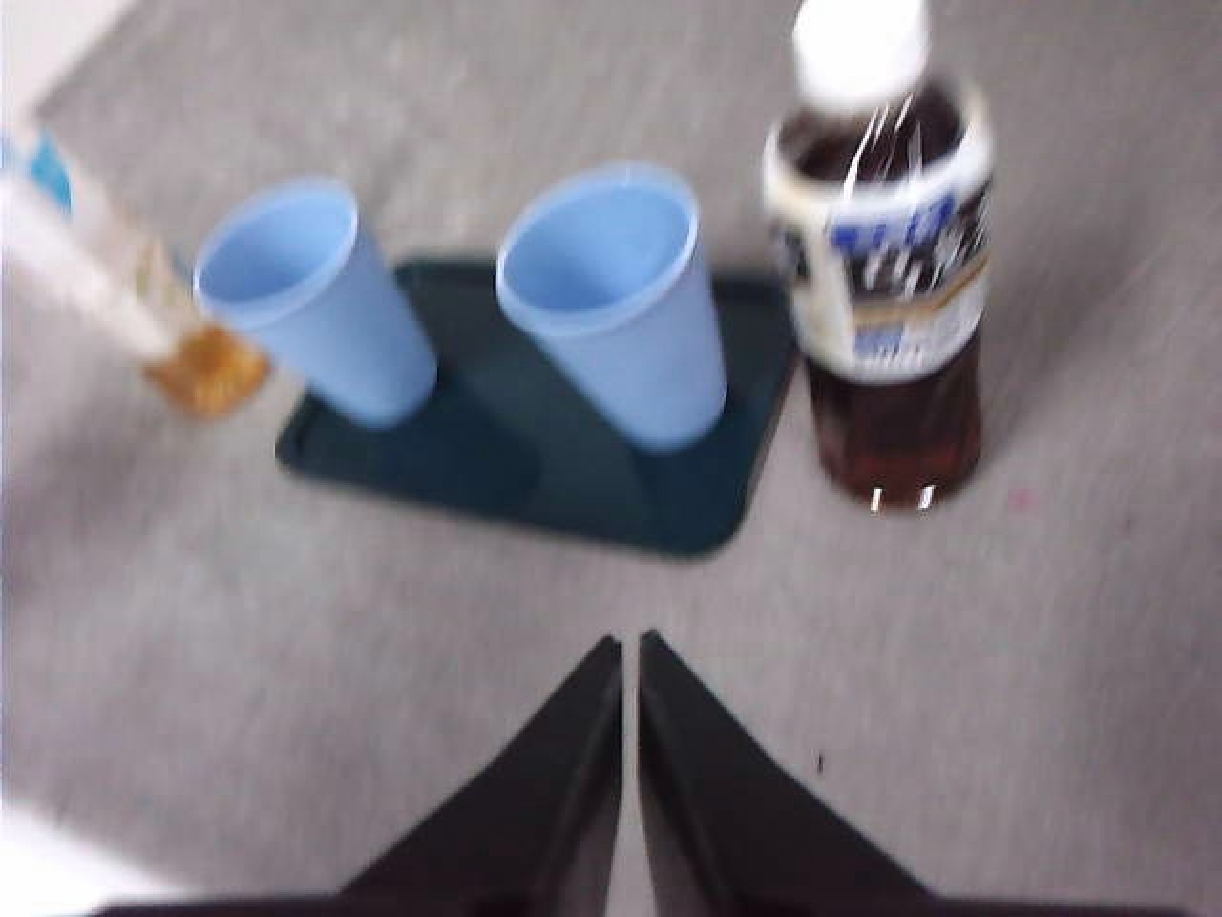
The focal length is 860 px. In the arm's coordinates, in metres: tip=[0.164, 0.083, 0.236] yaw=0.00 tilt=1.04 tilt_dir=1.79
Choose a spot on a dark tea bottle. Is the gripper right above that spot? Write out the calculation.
Dark tea bottle: at (881, 167)
Spot straight below the gripper: (848, 903)
Offset right in the image ≈ 0.054 m
Offset up in the image ≈ 0.146 m
Image right, in the arm's axes = (cos(yaw), sin(yaw)) = (cos(0.00), sin(0.00)) = (1.000, 0.000)
Image up, in the arm's axes = (-sin(yaw), cos(yaw)) = (0.000, 1.000)
Move = offset right × image right + offset up × image up = 0.054 × (1.000, 0.000) + 0.146 × (0.000, 1.000) = (0.054, 0.146) m
Goal = tip + move = (0.164, 0.083) + (0.054, 0.146) = (0.218, 0.229) m
Length of the move = √(0.054² + 0.146²) = 0.156 m
Lined up (within 0.02 m)? 0.156 ≥ 0.02, so no
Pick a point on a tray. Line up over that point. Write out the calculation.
Tray: at (506, 444)
Spot straight below the gripper: (848, 903)
Offset right in the image ≈ -0.135 m
Offset up in the image ≈ 0.208 m
Image right, in the arm's axes = (cos(yaw), sin(yaw)) = (cos(0.00), sin(0.00)) = (1.000, 0.000)
Image up, in the arm's axes = (-sin(yaw), cos(yaw)) = (0.000, 1.000)
Move = offset right × image right + offset up × image up = -0.135 × (1.000, 0.000) + 0.208 × (0.000, 1.000) = (-0.135, 0.208) m
Goal = tip + move = (0.164, 0.083) + (-0.135, 0.208) = (0.029, 0.291) m
Length of the move = √((-0.135)² + 0.208²) = 0.248 m
Already lined up (within 0.02 m)? 0.248 ≥ 0.02, so no
